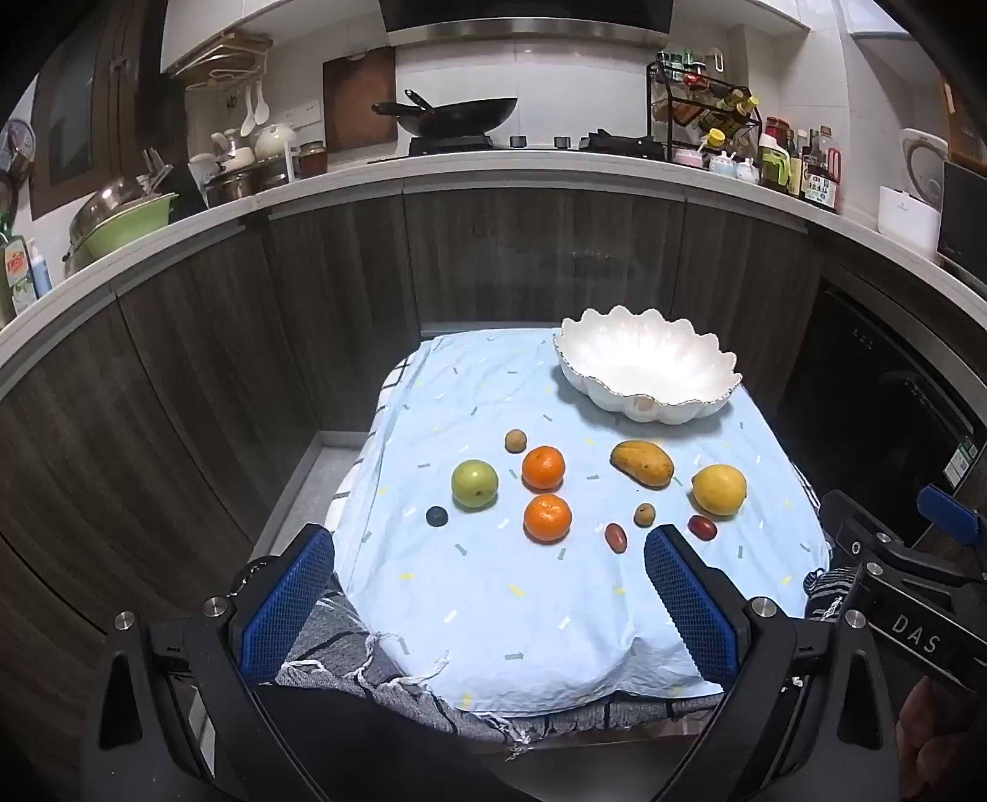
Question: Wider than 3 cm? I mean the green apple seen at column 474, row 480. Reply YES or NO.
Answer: YES

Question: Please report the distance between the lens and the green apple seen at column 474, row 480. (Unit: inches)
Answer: Close to 14.4 in.

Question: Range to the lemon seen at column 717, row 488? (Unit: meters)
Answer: Somewhere near 0.332 m.

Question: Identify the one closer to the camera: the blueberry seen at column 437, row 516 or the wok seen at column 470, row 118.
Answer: The blueberry, by the look of it.

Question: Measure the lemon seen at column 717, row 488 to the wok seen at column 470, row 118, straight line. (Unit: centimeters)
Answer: My estimate is 94.8 cm.

